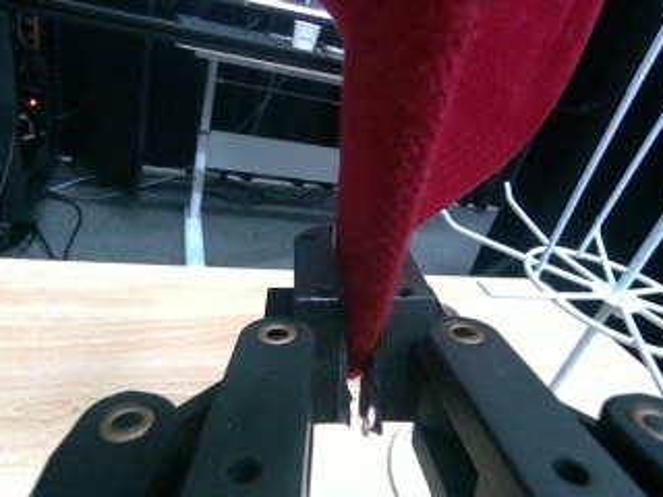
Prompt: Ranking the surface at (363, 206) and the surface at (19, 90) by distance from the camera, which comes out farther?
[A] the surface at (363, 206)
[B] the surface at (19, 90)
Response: [B] the surface at (19, 90)

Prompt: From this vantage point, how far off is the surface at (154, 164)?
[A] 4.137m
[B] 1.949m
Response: [B] 1.949m

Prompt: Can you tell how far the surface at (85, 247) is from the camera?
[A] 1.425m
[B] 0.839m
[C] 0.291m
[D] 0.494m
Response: [A] 1.425m

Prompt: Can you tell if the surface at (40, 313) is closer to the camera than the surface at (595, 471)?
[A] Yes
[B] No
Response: [B] No

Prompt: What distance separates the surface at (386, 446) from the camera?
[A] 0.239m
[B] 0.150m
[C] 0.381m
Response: [C] 0.381m

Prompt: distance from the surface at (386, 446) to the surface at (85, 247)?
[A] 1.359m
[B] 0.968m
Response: [A] 1.359m

